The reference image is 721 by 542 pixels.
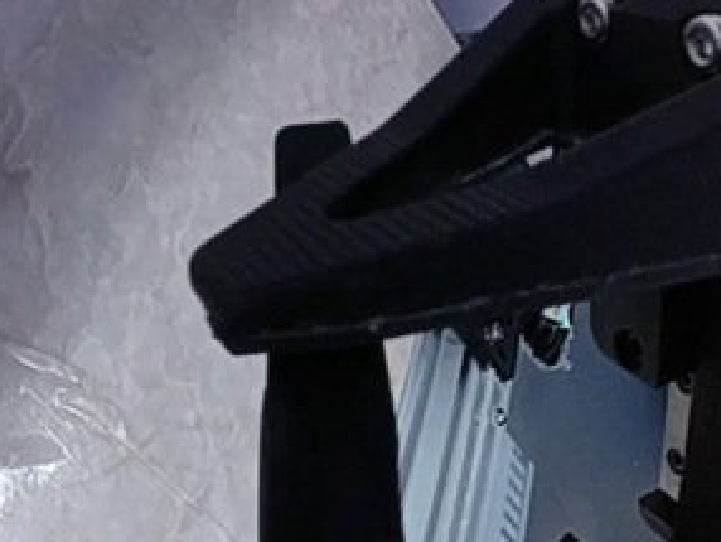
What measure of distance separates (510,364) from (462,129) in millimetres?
417

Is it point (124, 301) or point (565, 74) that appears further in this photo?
point (124, 301)

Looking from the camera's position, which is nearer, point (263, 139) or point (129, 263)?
point (129, 263)

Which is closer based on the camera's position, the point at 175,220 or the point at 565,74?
the point at 565,74

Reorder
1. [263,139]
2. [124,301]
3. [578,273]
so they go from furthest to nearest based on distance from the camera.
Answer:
[263,139] → [124,301] → [578,273]

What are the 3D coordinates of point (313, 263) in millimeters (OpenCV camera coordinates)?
(-5, -1, 87)

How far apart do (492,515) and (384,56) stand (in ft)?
0.872

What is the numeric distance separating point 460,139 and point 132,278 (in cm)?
20.6

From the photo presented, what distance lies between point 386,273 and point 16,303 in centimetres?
19.4

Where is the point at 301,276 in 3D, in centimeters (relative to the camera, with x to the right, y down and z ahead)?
(-0.6, 0.0, 8.6)

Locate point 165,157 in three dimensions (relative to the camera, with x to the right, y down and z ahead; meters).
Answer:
(-0.073, -0.042, 0.324)

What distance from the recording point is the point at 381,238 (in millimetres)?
87

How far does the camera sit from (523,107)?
0.117m

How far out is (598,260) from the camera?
0.085m

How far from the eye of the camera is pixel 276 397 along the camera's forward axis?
85mm

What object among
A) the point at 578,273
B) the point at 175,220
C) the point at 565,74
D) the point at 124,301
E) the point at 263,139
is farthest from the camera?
the point at 263,139

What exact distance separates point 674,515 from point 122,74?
24.7 cm

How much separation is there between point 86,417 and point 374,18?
336mm

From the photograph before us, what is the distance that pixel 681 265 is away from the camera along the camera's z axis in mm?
85

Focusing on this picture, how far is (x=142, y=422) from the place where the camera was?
0.279 meters

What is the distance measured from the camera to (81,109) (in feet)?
0.963

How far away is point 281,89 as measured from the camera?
407 millimetres

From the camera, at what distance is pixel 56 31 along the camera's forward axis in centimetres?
29.2
